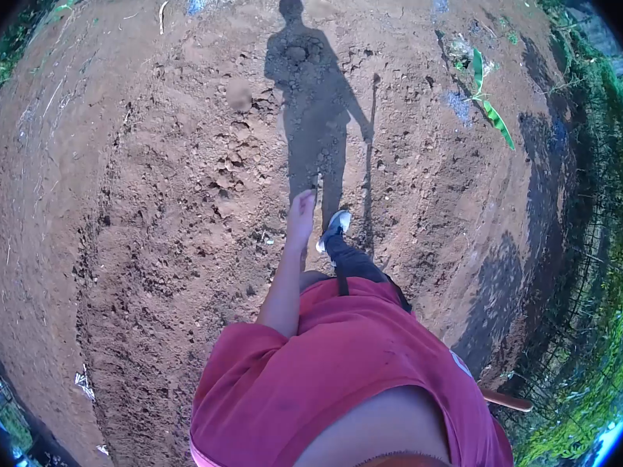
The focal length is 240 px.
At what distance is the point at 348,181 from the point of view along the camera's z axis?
1347 mm

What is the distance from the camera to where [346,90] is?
119.6cm

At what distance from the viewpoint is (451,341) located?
1.510m

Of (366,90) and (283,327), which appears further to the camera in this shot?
(366,90)

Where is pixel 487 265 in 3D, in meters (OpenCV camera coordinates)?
(1.354, 0.239, 1.464)

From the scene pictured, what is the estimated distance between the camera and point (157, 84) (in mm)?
1008

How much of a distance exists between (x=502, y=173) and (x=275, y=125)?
167.4 cm

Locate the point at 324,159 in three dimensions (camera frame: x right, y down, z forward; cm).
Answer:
(7.0, -38.2, 119.9)

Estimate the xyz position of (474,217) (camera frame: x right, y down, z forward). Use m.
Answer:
(1.129, -0.120, 1.382)

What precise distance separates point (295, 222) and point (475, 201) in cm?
144.0

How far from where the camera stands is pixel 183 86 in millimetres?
1054

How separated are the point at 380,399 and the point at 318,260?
119.2 centimetres

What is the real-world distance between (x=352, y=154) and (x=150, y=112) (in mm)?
1228

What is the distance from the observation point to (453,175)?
139.7cm

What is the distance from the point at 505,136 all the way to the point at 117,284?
2.801 metres

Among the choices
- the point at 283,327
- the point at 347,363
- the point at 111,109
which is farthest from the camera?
the point at 111,109

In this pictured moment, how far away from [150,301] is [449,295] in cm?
199.1

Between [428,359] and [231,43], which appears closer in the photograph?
[428,359]

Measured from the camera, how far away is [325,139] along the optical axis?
4.019ft

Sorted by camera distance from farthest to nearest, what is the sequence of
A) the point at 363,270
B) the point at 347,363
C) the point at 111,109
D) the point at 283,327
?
the point at 111,109 > the point at 363,270 > the point at 283,327 > the point at 347,363

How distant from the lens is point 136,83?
1061mm

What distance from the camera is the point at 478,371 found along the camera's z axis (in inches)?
61.18

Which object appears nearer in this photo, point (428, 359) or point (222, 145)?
point (428, 359)
